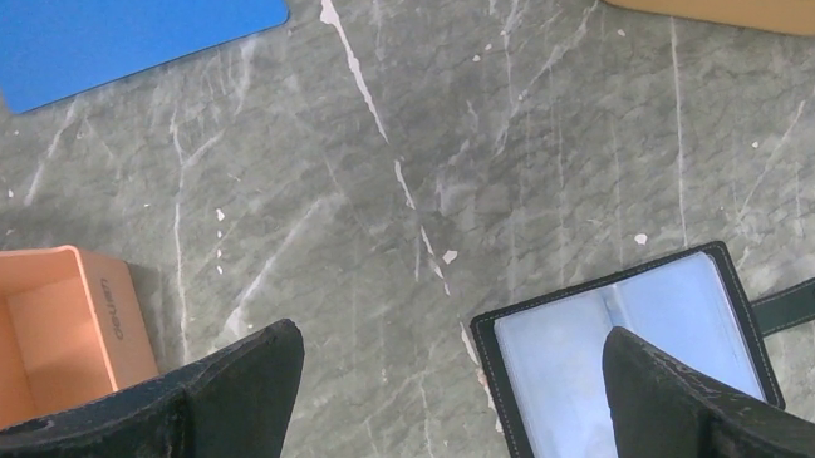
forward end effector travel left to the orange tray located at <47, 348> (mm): 61
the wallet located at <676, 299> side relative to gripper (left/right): right
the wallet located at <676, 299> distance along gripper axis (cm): 10.1
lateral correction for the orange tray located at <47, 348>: left
